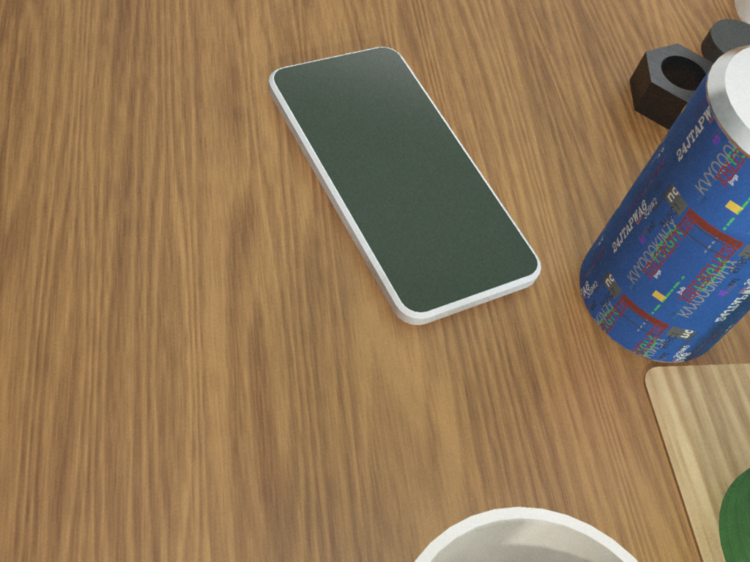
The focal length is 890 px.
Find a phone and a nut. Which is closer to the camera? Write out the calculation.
Phone: at (403, 184), depth ≈ 39.2 cm
Nut: at (661, 91), depth ≈ 44.4 cm
Comparison: 39.2 < 44.4
Closer to the camera: phone
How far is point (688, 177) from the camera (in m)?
0.304
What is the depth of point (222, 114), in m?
0.406
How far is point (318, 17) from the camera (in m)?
0.455
